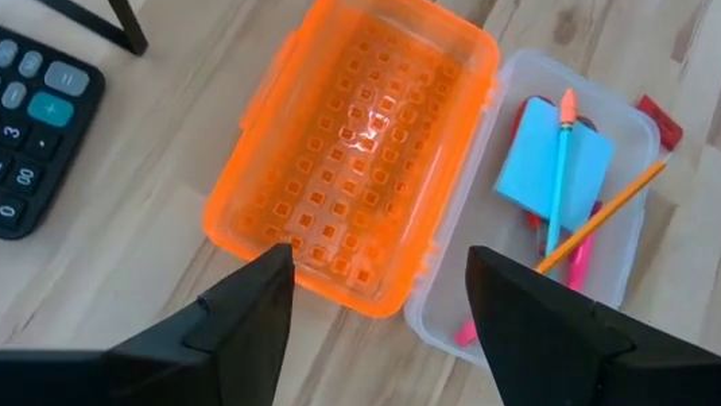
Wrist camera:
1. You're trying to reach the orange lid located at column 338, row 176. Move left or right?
left
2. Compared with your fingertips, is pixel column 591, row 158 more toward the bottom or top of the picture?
Top
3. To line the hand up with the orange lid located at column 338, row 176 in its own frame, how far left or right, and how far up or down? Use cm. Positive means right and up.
-2, -4
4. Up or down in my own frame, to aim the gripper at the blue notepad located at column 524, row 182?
down
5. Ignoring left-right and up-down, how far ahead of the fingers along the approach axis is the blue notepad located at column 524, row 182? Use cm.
20
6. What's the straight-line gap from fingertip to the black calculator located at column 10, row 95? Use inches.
11
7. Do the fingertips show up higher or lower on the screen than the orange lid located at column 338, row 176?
Lower
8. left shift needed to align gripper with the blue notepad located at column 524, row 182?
No
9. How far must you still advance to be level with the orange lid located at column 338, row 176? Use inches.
8
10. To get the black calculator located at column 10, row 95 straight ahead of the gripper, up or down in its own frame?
up
